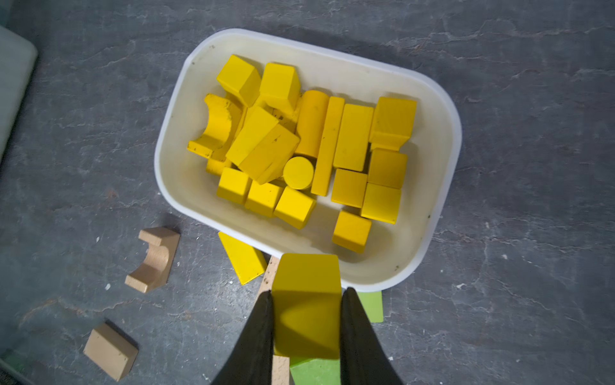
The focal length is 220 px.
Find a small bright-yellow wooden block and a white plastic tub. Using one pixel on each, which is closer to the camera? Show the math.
Small bright-yellow wooden block: pixel (305, 276), depth ≈ 9.0 cm
White plastic tub: pixel (443, 116), depth ≈ 16.4 cm
Depths: 9.0 < 16.4
Answer: small bright-yellow wooden block
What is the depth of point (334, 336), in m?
0.08
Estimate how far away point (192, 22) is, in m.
0.29
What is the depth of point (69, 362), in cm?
27.9
